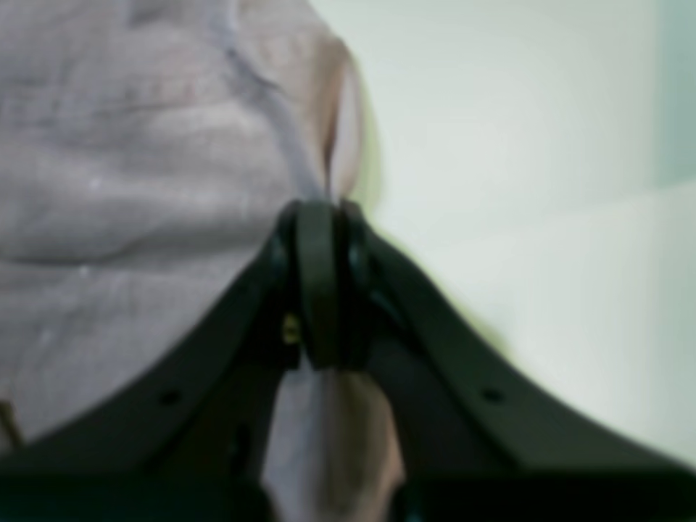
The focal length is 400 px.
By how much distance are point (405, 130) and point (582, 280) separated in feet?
0.225

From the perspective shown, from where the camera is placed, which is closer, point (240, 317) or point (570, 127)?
point (240, 317)

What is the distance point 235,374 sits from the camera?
6.8cm

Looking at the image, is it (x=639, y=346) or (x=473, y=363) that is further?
(x=639, y=346)

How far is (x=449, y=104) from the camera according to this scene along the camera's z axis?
12.1 cm

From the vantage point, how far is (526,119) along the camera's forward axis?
12.1 cm

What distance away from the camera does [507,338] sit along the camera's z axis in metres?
0.117

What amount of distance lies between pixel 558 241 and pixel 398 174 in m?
0.051

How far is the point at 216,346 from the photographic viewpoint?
69 millimetres

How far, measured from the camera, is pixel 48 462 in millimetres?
46

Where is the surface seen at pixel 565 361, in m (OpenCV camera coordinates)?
(0.063, 0.029, 0.117)

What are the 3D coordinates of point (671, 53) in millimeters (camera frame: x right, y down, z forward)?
(99, -64, 124)

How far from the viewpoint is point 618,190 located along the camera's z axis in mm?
121

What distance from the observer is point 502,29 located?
0.123 meters

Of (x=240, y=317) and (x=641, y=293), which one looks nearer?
(x=240, y=317)

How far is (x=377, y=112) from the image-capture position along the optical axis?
0.120 metres

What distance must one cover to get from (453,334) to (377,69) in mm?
87

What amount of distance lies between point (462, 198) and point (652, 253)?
59 mm

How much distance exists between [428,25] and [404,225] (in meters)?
0.062

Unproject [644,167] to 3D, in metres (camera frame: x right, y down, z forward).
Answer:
(0.089, -0.028, 0.121)

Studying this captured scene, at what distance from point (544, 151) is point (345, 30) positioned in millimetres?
70
